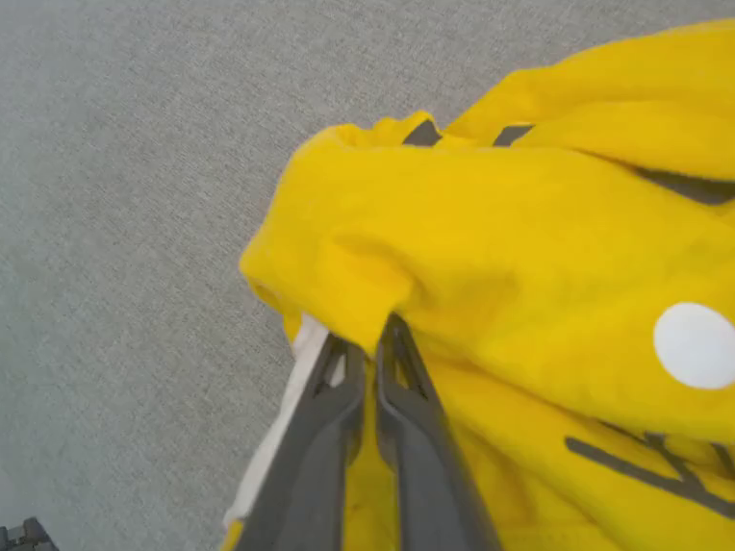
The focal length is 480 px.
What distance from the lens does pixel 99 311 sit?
0.19 m

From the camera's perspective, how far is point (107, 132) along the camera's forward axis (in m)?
0.22

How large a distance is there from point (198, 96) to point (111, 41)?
76mm

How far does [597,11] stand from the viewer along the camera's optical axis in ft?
0.56

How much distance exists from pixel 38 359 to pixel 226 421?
10.2 centimetres

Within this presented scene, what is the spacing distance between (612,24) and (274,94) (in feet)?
0.41

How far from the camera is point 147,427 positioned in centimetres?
17.4

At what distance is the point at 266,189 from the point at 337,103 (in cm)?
4.3

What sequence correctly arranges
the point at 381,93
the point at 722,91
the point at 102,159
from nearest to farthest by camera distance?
the point at 722,91, the point at 381,93, the point at 102,159

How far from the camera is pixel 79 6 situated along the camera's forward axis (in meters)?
0.25

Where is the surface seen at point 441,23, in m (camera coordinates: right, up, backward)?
(0.028, 0.097, -0.184)

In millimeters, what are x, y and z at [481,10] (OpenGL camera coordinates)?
(43, 101, -182)

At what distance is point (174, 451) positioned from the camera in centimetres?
16.8

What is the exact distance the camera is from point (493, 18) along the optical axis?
0.18m

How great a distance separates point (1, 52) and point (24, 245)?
0.14m

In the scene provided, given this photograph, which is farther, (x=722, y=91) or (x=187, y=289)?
(x=187, y=289)

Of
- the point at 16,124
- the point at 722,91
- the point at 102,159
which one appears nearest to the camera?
the point at 722,91

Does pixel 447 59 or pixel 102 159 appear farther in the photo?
pixel 102 159

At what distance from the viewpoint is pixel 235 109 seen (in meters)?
0.20

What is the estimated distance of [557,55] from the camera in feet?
0.55

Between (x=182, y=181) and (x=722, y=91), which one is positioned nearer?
(x=722, y=91)

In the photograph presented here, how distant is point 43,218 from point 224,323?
0.12 m

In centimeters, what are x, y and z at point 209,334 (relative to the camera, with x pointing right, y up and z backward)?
(-5.8, -2.2, -17.3)
